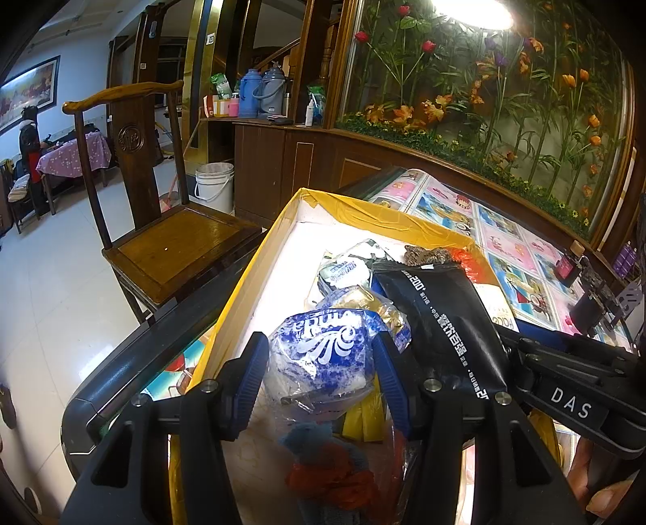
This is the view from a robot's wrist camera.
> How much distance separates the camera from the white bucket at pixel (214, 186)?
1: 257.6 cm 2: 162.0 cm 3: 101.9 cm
2
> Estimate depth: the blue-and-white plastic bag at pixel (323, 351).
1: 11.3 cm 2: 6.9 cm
1
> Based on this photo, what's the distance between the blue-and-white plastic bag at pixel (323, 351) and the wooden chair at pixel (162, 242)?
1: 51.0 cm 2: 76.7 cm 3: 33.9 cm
2
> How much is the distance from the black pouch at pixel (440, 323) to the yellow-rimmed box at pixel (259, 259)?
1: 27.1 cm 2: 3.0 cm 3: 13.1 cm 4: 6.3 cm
3
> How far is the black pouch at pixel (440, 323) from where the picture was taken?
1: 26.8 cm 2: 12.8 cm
2
